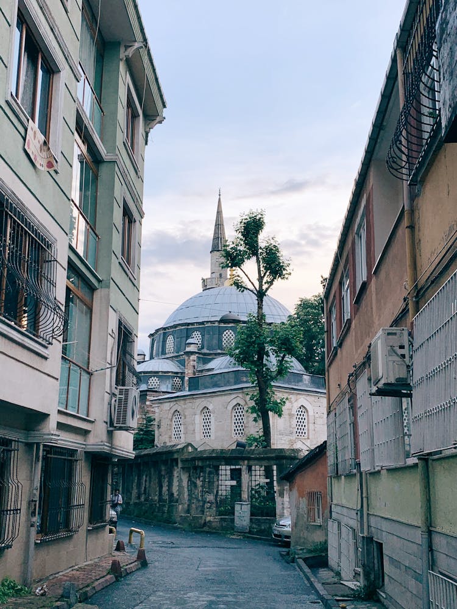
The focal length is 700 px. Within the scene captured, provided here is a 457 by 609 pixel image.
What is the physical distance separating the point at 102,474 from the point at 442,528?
405 inches

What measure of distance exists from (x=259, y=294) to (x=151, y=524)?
10858 mm

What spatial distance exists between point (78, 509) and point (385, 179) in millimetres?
8223

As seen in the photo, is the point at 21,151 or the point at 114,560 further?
the point at 114,560

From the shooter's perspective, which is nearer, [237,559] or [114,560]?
[114,560]

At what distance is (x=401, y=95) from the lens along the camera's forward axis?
7.75 metres

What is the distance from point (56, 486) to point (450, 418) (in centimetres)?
823

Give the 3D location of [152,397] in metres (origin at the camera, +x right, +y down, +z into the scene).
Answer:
(-6.48, 7.93, 59.41)

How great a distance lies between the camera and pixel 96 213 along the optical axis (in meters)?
14.7

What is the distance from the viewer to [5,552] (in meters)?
9.53

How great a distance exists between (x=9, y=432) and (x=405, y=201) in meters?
6.06

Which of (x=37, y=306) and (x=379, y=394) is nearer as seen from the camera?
(x=379, y=394)

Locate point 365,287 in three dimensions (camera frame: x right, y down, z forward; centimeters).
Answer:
(219, -27, 1121)

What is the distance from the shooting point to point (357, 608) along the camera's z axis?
980cm

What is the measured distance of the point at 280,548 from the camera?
73.0 feet

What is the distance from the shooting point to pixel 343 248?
46.6 feet

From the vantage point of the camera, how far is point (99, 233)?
14.5m

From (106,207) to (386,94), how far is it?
7.60 meters

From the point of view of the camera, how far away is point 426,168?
23.0ft

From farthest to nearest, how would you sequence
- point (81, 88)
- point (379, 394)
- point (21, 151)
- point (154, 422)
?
point (154, 422) → point (81, 88) → point (21, 151) → point (379, 394)

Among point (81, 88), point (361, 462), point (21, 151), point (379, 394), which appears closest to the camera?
point (379, 394)

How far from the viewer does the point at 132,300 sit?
1709cm

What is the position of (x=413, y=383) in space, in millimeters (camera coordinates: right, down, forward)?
(1818, 776, 6887)
